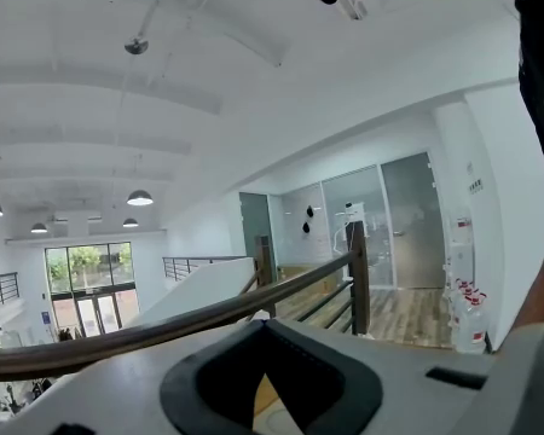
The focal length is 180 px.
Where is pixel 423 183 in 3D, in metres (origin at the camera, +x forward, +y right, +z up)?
(2.875, 2.813, 0.679)

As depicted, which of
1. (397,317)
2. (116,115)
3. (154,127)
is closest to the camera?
(397,317)

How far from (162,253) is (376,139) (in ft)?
25.765

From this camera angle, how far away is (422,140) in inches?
108.71

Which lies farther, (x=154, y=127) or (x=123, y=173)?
(x=123, y=173)

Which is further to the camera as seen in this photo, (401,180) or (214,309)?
(401,180)

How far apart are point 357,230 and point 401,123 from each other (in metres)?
2.582

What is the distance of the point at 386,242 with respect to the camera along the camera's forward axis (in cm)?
332.0

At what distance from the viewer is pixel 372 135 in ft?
10.285

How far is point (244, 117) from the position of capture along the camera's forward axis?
9.304 ft

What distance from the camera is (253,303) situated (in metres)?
0.641

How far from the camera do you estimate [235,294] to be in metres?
2.329

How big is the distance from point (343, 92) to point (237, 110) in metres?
1.929

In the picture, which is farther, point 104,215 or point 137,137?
point 104,215

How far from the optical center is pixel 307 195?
4.618 meters

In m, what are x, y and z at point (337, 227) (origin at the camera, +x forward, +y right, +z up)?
(4.058, 1.501, -0.223)

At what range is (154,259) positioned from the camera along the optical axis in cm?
631.8

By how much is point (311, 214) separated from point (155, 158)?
14.405 feet

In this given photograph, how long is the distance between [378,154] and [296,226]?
259.5cm

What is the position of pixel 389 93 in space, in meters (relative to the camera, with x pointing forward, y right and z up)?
(1.409, 1.115, 1.183)

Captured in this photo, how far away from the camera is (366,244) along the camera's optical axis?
11.791 ft

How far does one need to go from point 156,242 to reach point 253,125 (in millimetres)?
6289

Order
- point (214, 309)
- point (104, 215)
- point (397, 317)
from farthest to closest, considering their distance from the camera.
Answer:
point (104, 215), point (397, 317), point (214, 309)
